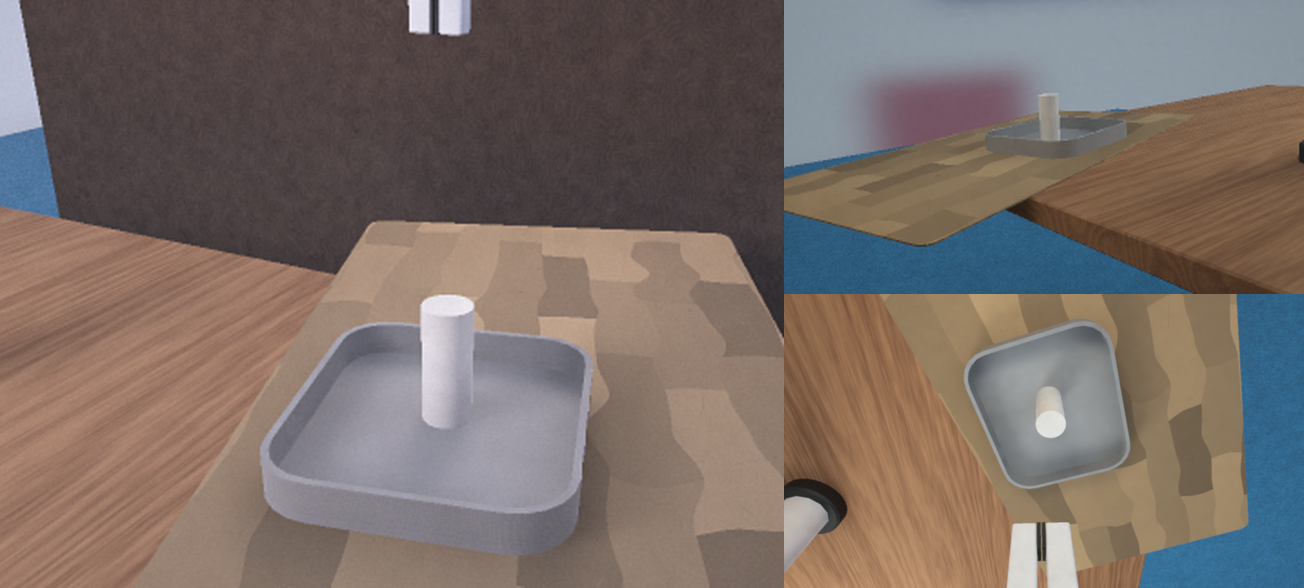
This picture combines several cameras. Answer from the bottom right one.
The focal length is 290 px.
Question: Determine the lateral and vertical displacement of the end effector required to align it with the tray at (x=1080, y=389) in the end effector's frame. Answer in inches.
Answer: Right by 2.0 inches, up by 0.1 inches

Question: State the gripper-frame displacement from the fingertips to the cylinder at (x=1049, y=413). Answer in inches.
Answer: Right by 0.4 inches, up by 0.2 inches, forward by 5.8 inches

